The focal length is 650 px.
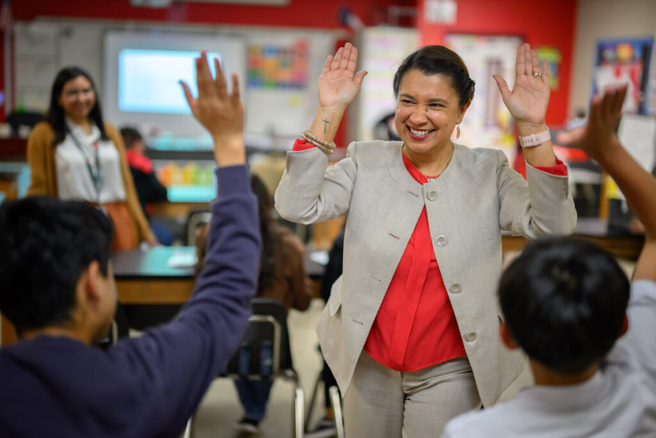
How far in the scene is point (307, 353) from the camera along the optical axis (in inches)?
162

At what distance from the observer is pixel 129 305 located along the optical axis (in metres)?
3.33

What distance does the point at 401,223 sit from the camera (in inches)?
63.9

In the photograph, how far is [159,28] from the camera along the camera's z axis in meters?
8.53

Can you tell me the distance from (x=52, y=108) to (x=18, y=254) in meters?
2.83

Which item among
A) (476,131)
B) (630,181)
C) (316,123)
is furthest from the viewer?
(476,131)

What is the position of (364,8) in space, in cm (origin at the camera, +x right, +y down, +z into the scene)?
(50, -290, 896)

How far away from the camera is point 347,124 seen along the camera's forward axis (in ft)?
30.3

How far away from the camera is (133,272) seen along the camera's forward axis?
3055 mm

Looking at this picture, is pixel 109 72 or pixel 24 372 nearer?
pixel 24 372

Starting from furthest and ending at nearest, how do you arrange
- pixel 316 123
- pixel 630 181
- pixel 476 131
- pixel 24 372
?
1. pixel 476 131
2. pixel 316 123
3. pixel 630 181
4. pixel 24 372

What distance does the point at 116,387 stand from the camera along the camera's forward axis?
85 cm

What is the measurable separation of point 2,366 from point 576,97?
830 centimetres

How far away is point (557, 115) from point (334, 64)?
7424mm

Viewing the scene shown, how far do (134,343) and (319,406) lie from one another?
2637 mm

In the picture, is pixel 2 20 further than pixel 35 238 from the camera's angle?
Yes

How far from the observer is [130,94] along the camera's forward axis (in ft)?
28.3

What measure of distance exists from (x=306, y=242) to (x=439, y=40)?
3697 millimetres

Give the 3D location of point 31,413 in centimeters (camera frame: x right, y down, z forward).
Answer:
(-38, 25, 83)

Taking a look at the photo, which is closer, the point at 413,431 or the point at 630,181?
the point at 630,181

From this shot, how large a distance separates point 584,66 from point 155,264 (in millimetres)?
6537

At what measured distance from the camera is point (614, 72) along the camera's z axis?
7348 millimetres

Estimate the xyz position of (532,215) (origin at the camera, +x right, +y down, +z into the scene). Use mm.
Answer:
(471, -9, 1500)
